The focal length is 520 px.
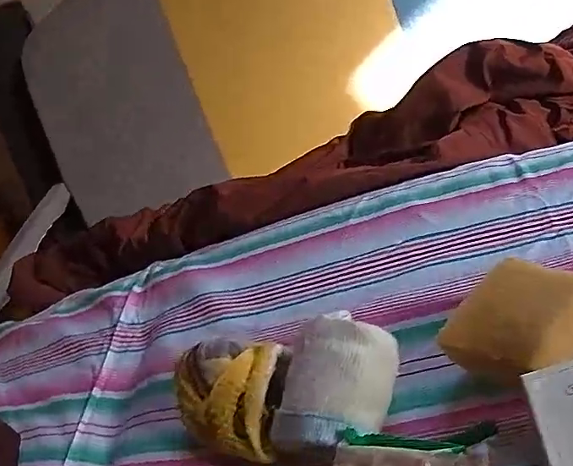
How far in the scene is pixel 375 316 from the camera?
0.311 m

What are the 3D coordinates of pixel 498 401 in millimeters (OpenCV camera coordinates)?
(102, 81, 228)

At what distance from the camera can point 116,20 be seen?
0.935 m

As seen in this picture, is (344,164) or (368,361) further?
(344,164)

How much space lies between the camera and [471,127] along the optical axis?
0.483 m

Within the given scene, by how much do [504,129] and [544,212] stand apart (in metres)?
0.203

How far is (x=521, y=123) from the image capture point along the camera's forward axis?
0.489m

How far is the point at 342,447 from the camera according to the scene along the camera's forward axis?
208mm

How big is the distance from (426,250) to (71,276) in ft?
1.582

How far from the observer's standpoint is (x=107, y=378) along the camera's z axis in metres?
0.393

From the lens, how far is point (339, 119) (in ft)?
3.038

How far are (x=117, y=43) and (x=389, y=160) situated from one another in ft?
2.276

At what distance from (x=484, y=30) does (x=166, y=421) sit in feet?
2.608

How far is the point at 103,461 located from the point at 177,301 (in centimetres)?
14.3

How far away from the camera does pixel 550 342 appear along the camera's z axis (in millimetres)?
204

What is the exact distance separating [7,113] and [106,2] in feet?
1.334

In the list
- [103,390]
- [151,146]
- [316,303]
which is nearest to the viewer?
[316,303]

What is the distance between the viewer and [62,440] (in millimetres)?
356

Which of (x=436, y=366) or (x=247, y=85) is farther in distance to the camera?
(x=247, y=85)

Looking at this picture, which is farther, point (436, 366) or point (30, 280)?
point (30, 280)

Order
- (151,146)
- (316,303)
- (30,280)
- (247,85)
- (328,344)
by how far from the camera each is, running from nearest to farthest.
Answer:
(328,344) → (316,303) → (30,280) → (247,85) → (151,146)

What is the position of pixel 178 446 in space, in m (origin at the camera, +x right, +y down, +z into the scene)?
(-0.071, 0.126, 0.296)

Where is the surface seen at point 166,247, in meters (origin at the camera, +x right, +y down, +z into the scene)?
(-0.119, 0.011, 0.505)
